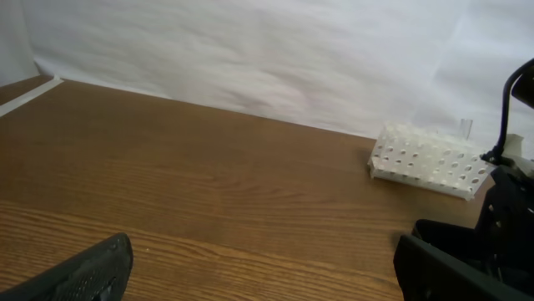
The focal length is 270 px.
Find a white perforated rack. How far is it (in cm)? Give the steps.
Location: (429, 160)
Edge pixels: (425, 188), (438, 134)
Apparent size = √((438 − 425)² + (188 − 134)²) = 56 px
True size ≈ 9.6 cm
Depth = focal length × true size / apparent size = 270 × 9.6 / 56 = 46.3 cm
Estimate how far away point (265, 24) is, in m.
0.541
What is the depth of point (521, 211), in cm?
25.1
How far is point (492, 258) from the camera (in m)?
0.293
